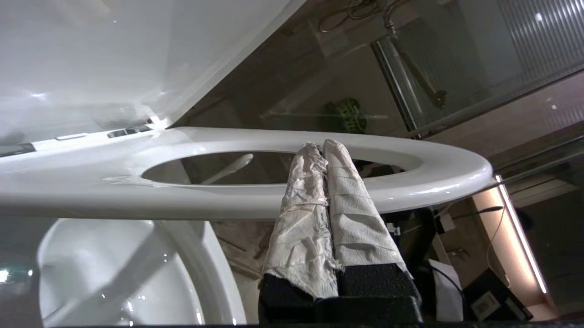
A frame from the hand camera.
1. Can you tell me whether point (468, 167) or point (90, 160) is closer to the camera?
It's point (468, 167).
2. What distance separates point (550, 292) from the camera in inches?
Estimated at 57.5 inches.
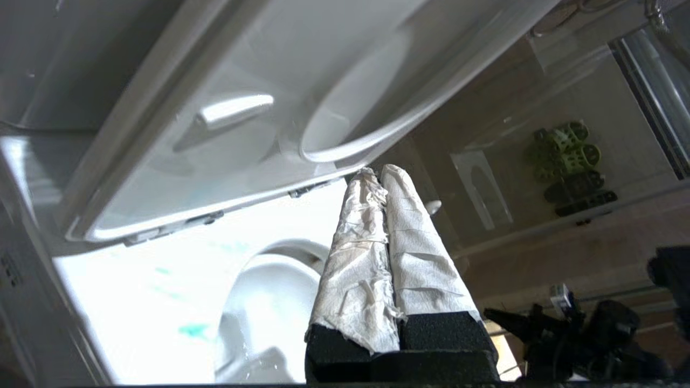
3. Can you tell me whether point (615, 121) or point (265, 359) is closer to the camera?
It's point (265, 359).
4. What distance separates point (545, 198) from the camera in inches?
Estimated at 51.5 inches.
